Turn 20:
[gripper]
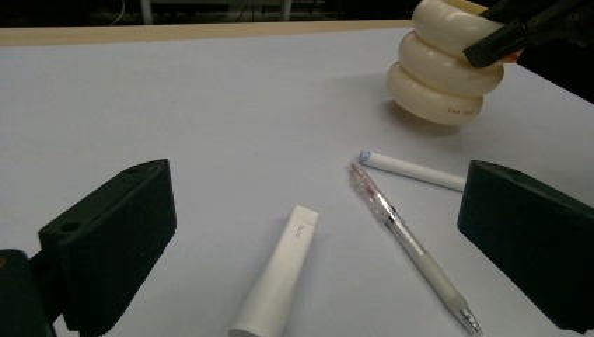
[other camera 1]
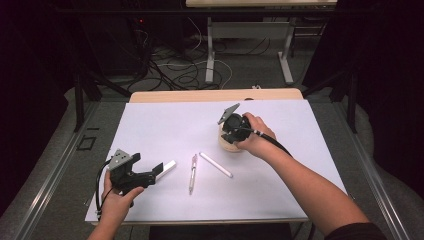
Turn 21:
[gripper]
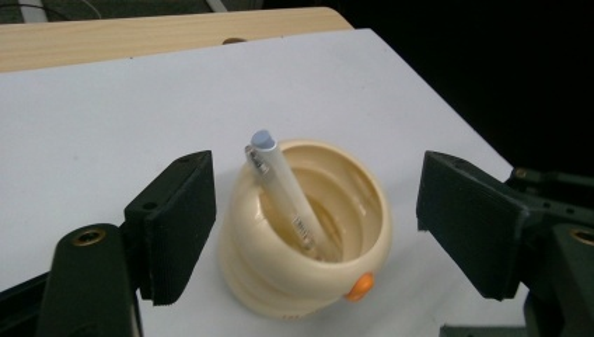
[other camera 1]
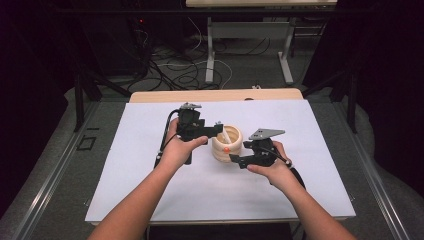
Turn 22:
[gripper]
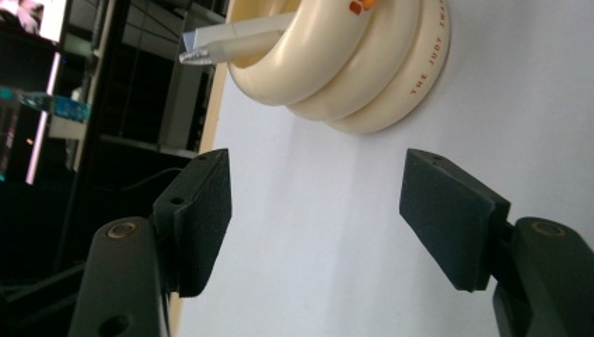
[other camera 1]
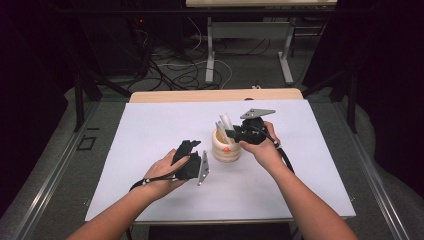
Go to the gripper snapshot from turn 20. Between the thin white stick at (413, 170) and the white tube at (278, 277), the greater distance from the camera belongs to the thin white stick.
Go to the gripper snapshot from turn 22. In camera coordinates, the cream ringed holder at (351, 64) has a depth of 6 in.
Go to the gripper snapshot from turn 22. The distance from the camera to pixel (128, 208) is 57 in.
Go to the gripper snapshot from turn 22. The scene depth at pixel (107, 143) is 54 in.
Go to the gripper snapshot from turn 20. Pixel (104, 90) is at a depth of 11 in.
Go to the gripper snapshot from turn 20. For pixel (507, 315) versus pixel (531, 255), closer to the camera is pixel (531, 255).
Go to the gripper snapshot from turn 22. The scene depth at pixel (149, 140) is 59 in.
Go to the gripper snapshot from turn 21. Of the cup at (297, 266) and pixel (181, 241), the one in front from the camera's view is pixel (181, 241).
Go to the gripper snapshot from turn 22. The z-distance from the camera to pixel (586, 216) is 5 in.
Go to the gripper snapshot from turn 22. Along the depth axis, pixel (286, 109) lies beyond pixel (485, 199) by 9 in.
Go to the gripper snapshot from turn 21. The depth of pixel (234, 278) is 8 in.
